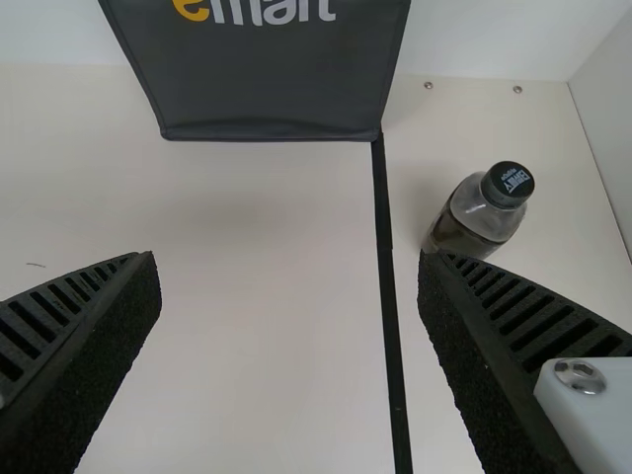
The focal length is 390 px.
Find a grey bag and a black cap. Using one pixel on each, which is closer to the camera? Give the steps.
Grey bag: at (229, 69), depth ≈ 41.7 cm
Black cap: at (508, 185), depth ≈ 32.2 cm
Compare the depths: 32.2 < 41.7
Closer: black cap
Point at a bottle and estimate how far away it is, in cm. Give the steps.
Pixel: (481, 214)
Edge pixels: (451, 194), (512, 234)
Span in the image = sqrt((512 - 451)^2 + (234 - 194)^2) = 73 px
Physical span ≈ 6.5 cm
Distance from the camera = focal length * physical span / span in the image = 390 * 6.5 / 73 = 34.7 cm
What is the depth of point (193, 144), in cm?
52.4
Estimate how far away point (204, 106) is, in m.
0.472
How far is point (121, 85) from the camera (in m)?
0.563
